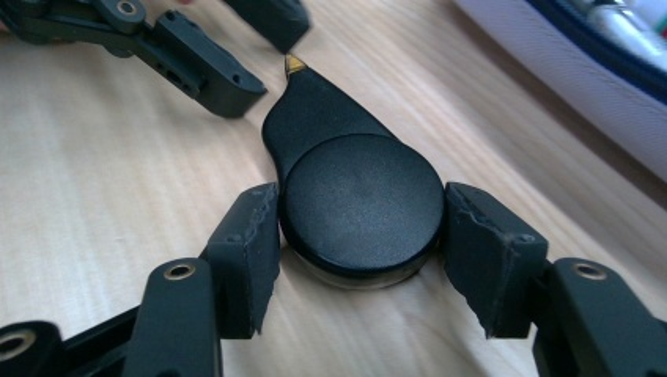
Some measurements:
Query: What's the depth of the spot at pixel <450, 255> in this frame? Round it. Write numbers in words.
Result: nine centimetres
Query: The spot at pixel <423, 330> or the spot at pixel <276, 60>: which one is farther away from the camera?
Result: the spot at pixel <276, 60>
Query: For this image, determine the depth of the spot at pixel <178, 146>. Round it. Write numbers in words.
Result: thirteen centimetres
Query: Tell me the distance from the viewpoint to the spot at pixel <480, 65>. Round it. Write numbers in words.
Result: fifteen centimetres
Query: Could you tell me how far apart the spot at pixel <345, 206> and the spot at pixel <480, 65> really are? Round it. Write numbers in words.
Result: eleven centimetres
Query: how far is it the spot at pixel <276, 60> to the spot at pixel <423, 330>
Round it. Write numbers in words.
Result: thirteen centimetres
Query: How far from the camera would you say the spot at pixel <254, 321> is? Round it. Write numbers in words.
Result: seven centimetres
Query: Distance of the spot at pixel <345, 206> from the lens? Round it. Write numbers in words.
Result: nine centimetres
